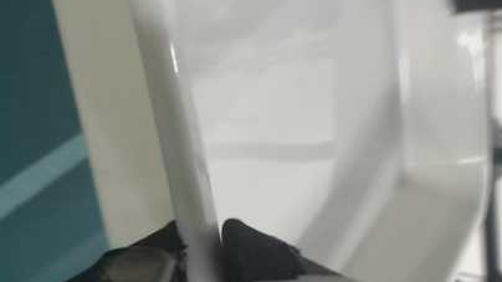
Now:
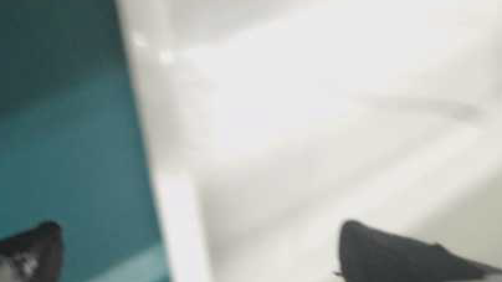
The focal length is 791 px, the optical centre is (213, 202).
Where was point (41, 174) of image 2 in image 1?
out of view
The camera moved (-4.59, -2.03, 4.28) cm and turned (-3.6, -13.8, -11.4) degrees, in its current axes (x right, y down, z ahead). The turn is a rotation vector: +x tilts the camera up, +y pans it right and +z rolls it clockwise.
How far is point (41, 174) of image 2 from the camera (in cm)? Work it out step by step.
In image 1: out of view, so can't triangulate
Estimated depth ≈ 21.7 cm
